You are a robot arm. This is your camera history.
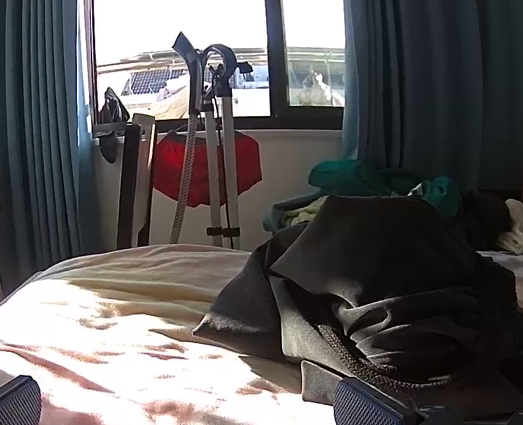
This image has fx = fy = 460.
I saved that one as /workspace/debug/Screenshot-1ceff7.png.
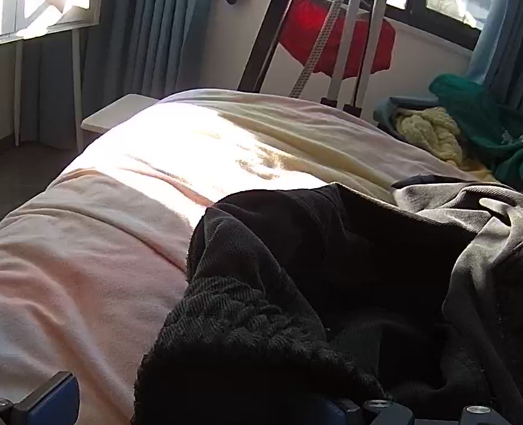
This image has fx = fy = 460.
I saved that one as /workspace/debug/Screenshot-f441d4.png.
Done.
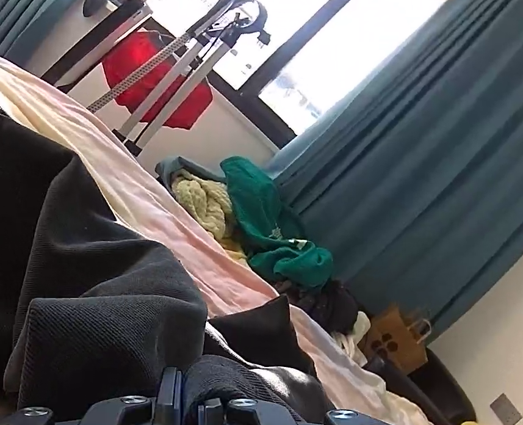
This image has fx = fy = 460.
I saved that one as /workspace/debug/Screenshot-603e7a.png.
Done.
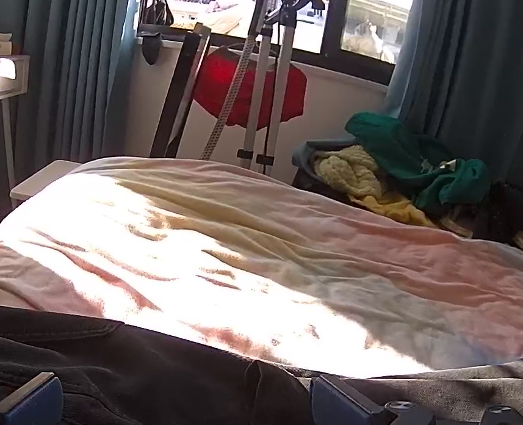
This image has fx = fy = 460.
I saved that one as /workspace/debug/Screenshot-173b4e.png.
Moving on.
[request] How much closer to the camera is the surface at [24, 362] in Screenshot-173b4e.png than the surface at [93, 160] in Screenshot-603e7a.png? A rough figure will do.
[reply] 0.4 m
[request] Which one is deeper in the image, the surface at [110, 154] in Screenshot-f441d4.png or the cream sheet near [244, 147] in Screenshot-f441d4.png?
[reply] the cream sheet near [244, 147] in Screenshot-f441d4.png
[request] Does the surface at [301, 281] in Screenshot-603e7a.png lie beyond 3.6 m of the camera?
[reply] no
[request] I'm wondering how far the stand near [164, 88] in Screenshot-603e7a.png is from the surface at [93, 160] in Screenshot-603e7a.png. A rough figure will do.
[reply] ~0.8 m
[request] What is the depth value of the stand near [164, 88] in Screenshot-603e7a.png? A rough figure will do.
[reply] ~1.4 m
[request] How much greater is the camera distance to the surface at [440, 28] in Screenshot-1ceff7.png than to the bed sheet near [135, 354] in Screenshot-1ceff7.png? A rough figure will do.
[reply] ~1.3 m
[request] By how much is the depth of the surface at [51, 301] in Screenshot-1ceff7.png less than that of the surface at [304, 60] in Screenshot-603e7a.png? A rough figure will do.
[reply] 1.4 m
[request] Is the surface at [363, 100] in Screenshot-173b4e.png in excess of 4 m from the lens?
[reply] no
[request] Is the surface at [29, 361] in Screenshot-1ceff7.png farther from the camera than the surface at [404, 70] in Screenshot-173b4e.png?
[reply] no
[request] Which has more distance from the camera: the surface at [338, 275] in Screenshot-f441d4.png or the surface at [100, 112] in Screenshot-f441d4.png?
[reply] the surface at [100, 112] in Screenshot-f441d4.png
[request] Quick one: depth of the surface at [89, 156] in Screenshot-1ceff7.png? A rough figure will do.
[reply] ~1.9 m
